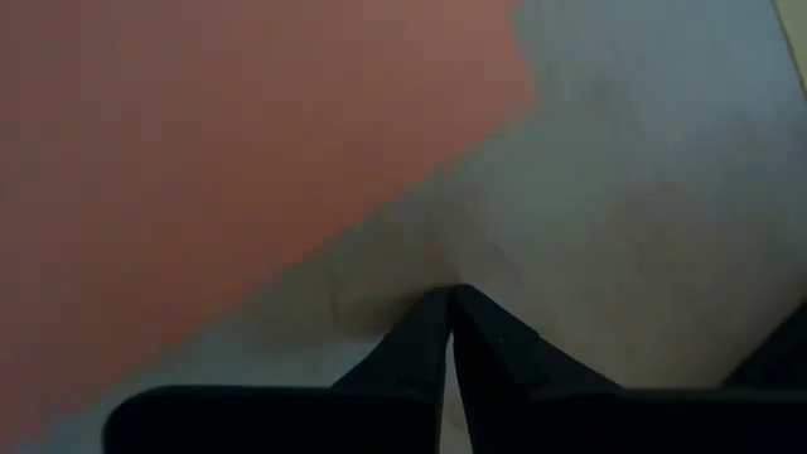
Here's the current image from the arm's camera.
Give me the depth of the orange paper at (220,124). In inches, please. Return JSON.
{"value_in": 3.4}
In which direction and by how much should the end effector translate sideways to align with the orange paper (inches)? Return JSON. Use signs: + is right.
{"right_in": -1.9}
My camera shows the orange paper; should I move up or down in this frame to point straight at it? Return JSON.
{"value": "up"}
